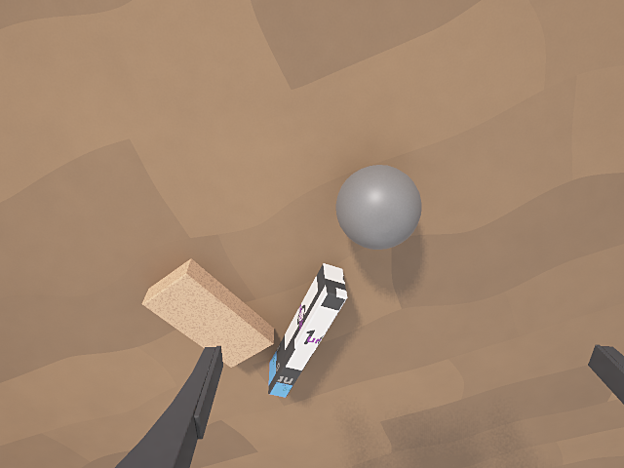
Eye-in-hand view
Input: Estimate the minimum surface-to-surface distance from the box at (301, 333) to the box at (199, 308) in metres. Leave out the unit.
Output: 0.008
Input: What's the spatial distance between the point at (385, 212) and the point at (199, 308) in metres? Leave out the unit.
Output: 0.122
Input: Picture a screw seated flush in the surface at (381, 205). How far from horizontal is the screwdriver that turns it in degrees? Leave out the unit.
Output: 56
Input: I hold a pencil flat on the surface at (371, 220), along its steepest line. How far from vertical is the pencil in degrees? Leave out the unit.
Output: 67
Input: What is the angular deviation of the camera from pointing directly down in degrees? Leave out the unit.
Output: 34
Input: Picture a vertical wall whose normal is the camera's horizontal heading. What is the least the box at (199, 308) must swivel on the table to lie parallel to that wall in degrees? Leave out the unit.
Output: 53
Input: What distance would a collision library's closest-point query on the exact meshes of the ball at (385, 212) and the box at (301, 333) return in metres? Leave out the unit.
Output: 0.033
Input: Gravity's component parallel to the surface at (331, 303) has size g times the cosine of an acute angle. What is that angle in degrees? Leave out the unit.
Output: 90
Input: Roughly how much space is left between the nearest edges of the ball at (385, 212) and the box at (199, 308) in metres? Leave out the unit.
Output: 0.084
